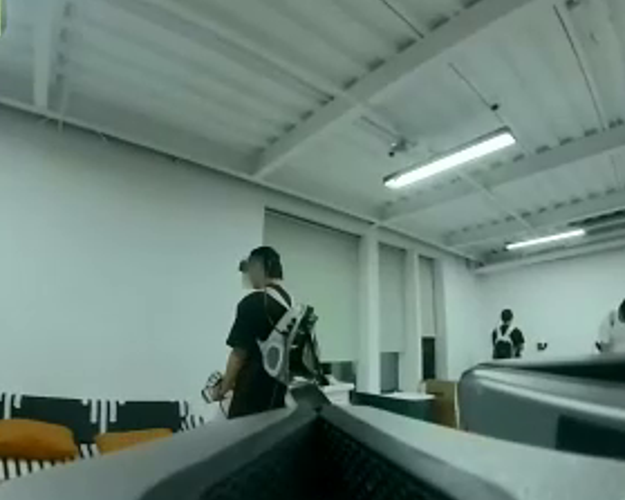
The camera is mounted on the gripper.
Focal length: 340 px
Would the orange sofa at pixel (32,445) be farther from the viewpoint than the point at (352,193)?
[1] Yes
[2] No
[2] No
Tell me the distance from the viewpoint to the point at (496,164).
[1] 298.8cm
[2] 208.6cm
[1] 298.8cm
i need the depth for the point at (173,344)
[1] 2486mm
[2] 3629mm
[1] 2486mm
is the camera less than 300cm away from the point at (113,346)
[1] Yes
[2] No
[1] Yes
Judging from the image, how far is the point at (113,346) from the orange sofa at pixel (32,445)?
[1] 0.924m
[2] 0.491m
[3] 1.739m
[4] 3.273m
[1] 0.924m
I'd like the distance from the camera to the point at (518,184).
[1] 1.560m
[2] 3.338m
[2] 3.338m
